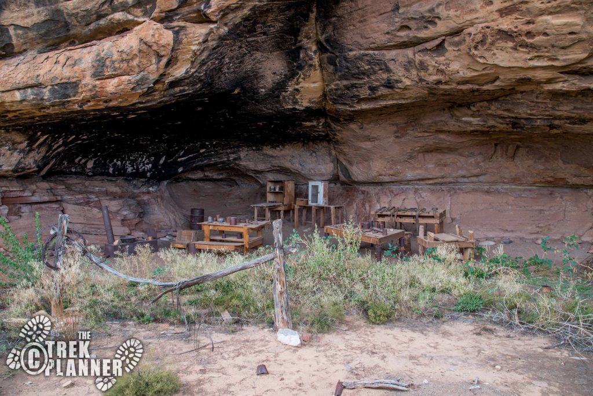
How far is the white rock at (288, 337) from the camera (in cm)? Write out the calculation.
Edges: (276, 334), (300, 339)
Physical size ≈ 24.9 cm
Apparent size = √((300 - 276)² + (339 - 334)²) = 25 px
Focal length ≈ 410 px
Depth = focal length × physical size / apparent size = 410 × 24.9 / 25 = 408.4 cm
